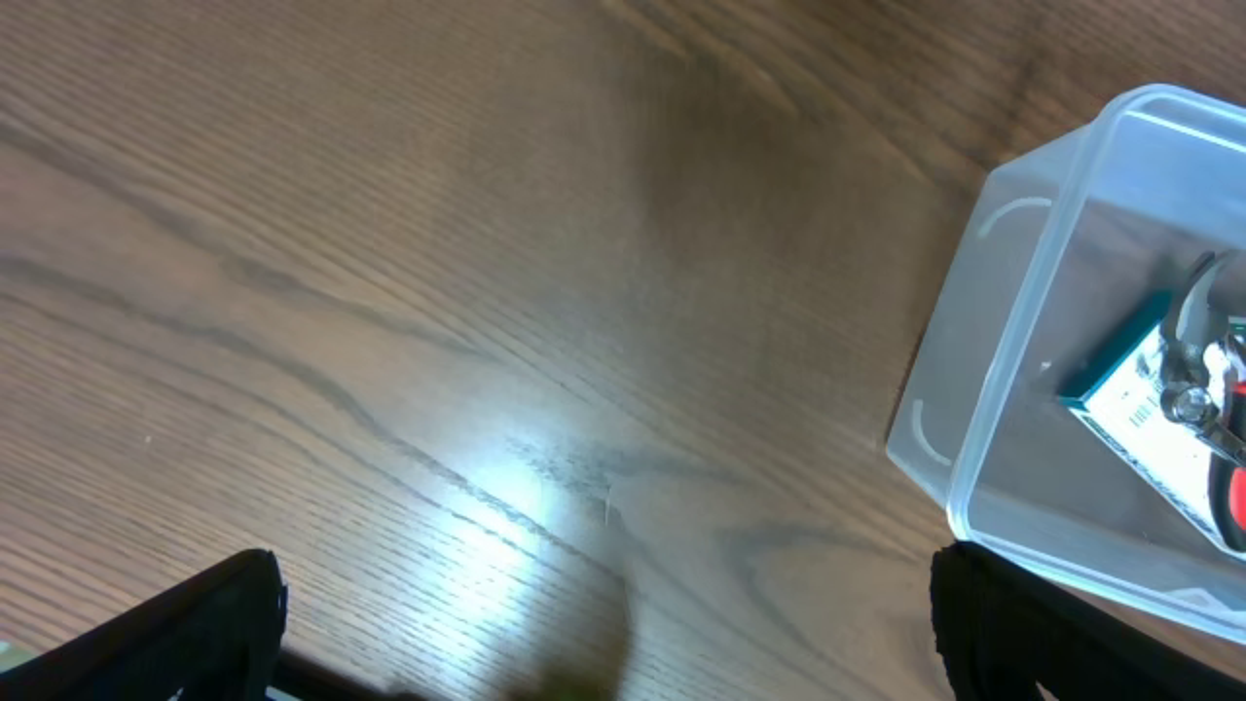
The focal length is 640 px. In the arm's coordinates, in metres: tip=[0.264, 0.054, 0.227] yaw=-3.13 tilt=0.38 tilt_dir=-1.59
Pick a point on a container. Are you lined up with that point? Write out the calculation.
Container: at (1100, 213)
Spot straight below the gripper: (620, 383)
Offset right in the image ≈ 0.246 m
Offset up in the image ≈ 0.091 m
Image right, in the arm's axes = (cos(yaw), sin(yaw)) = (cos(-3.13), sin(-3.13)) = (-1.000, -0.012)
Image up, in the arm's axes = (-sin(yaw), cos(yaw)) = (0.012, -1.000)
Move = offset right × image right + offset up × image up = 0.246 × (-1.000, -0.012) + 0.091 × (0.012, -1.000) = (-0.245, -0.094) m
New position = tip + move = (0.264, 0.054) + (-0.245, -0.094) = (0.019, -0.040) m
Distance to move = √((-0.245)² + (-0.094)²) = 0.262 m
Lined up (within 0.02 m)? 0.262 ≥ 0.02, so no
